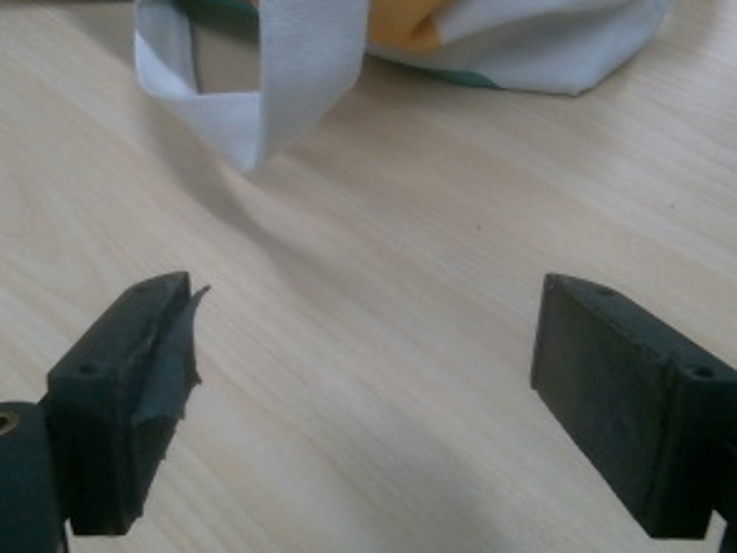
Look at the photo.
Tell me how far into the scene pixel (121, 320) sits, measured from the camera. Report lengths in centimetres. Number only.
7.6
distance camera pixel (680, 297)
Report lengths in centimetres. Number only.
16.6
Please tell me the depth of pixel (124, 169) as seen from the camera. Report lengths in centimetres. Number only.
18.7
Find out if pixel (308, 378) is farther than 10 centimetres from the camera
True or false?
true
